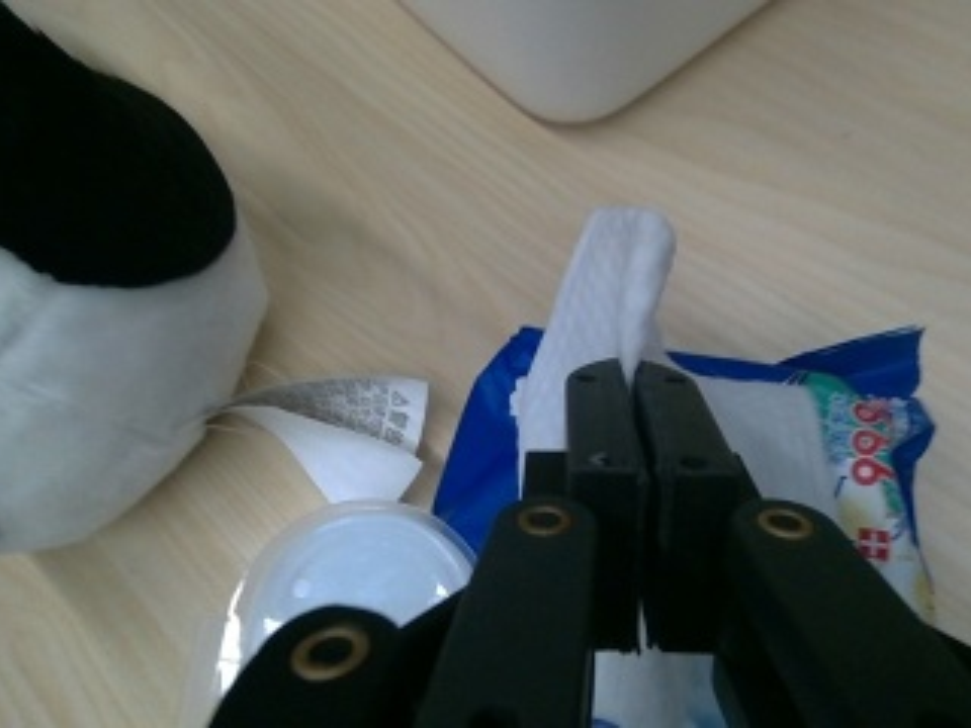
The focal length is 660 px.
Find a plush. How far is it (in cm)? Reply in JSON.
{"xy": [53, 304], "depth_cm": 15.7}
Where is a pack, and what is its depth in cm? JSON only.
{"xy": [863, 411], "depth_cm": 13.4}
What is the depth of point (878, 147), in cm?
23.8
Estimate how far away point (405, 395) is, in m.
0.224
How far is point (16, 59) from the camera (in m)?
0.138
